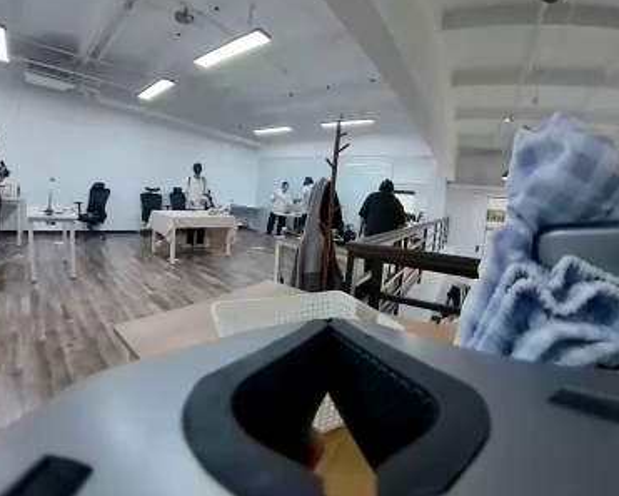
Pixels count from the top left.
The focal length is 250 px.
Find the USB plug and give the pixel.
can't see any USB plug
